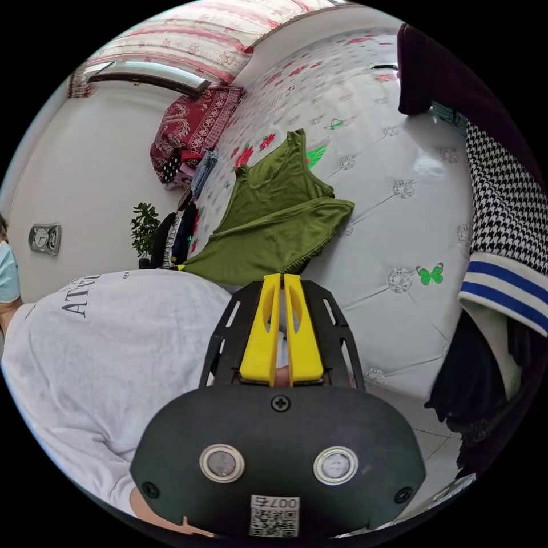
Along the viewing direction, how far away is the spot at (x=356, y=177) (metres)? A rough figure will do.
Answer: Maybe 0.30 metres.
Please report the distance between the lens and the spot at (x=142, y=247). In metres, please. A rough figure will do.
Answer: The camera is 1.31 metres from the spot at (x=142, y=247).
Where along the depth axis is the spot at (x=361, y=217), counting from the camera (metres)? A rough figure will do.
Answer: Depth: 0.29 metres.
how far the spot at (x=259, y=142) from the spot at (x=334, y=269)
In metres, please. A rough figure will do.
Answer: I get 0.81 metres.
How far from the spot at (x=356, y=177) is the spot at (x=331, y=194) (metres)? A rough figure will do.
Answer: Somewhere around 0.08 metres.
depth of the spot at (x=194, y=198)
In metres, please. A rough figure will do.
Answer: It's about 1.36 metres away.
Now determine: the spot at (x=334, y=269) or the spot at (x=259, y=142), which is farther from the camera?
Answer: I think the spot at (x=259, y=142).
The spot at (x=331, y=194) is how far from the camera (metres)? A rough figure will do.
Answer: 0.33 metres from the camera.
